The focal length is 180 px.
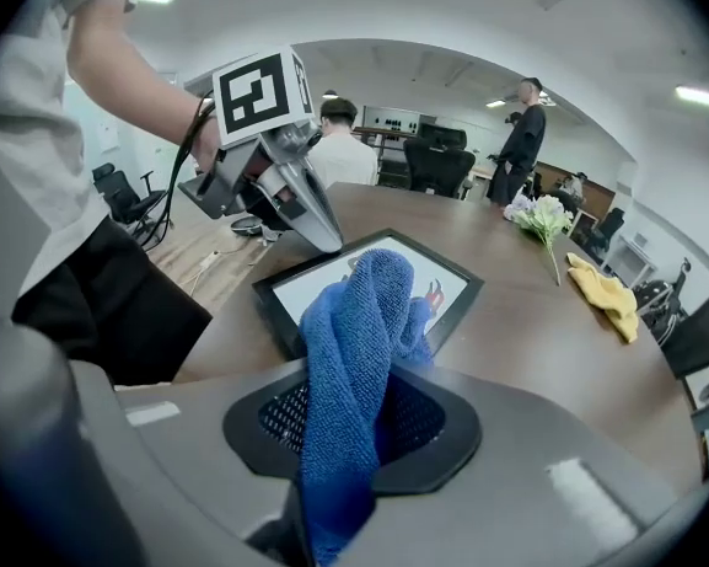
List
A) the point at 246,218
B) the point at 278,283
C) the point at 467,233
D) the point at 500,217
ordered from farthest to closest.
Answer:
the point at 246,218, the point at 500,217, the point at 467,233, the point at 278,283

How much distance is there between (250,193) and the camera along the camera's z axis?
0.158 metres

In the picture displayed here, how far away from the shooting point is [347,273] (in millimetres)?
196

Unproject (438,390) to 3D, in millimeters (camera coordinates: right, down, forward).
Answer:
(34, 44, 67)

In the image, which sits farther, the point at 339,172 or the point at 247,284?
the point at 339,172

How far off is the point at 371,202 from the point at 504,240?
0.292 m

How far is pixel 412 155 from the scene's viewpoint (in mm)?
1112

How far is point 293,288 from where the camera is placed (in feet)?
0.568

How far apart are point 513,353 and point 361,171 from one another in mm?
974

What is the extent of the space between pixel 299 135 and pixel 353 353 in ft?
0.587

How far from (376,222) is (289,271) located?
0.186m

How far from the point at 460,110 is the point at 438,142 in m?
4.368

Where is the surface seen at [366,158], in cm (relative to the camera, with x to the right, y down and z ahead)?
(6.2, -64.6, 83.3)

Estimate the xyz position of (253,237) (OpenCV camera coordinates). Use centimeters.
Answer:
(-96.5, -42.3, 161.4)

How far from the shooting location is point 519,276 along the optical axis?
223 millimetres

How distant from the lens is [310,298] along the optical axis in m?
0.167

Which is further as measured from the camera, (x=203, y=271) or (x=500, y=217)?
(x=203, y=271)

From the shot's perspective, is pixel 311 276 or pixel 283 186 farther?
pixel 311 276

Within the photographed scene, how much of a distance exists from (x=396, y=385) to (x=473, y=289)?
16.1cm

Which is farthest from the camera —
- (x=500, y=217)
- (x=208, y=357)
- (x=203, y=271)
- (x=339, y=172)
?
(x=203, y=271)

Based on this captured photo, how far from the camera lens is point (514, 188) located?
3.857 ft

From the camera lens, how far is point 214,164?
11.6cm

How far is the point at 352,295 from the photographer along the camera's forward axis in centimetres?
9.1
